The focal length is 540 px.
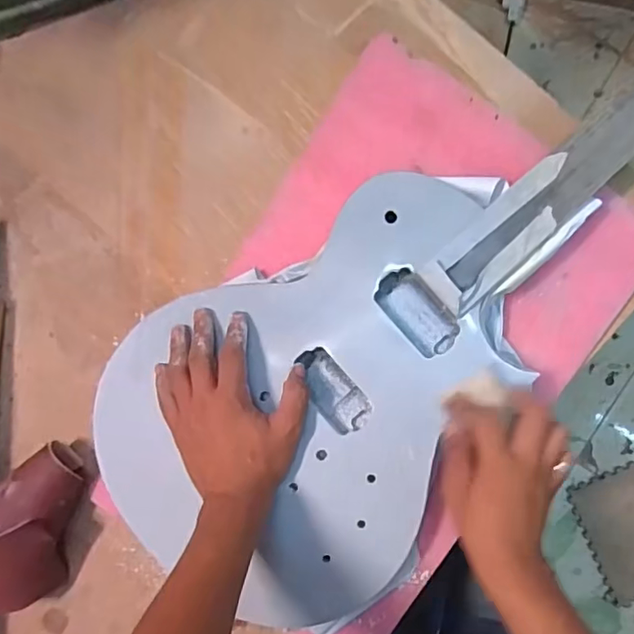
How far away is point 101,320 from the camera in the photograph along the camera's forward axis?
0.59m

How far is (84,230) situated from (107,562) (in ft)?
1.12

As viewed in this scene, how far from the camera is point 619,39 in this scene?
1.18 m

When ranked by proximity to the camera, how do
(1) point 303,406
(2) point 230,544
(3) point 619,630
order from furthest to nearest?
(3) point 619,630
(1) point 303,406
(2) point 230,544

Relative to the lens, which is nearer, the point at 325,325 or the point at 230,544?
the point at 230,544

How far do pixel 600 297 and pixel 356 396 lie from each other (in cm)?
25.0

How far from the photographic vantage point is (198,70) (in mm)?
581

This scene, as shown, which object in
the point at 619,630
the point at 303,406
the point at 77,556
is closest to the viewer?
the point at 303,406

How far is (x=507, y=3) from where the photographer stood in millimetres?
1191

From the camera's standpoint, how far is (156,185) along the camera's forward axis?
0.59m

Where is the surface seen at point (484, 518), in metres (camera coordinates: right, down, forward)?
(0.131, 0.157, 0.390)

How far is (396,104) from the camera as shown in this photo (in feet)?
1.75

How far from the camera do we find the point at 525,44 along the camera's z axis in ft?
3.95

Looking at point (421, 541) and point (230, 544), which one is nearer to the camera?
point (230, 544)

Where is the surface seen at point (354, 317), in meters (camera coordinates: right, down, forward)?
(0.038, 0.004, 0.489)

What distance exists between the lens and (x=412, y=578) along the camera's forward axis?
501mm

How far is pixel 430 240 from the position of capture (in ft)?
1.56

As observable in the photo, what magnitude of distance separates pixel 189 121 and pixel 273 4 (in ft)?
0.45

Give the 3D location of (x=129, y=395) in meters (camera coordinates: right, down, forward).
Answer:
(-0.167, 0.077, 0.531)

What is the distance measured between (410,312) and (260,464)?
0.621 feet

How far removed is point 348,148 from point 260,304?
0.17m

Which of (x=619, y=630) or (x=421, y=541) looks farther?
(x=619, y=630)

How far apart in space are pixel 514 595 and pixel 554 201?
324mm
